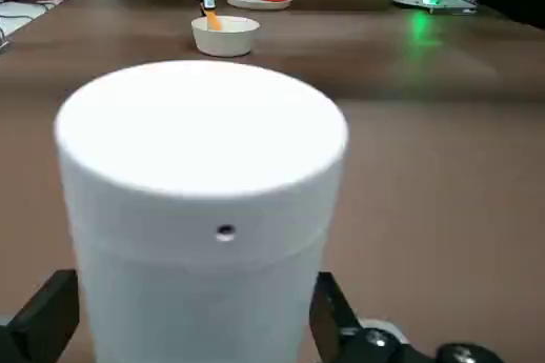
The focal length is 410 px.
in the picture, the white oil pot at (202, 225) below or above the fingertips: above
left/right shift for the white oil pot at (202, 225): right by 0.3 inches
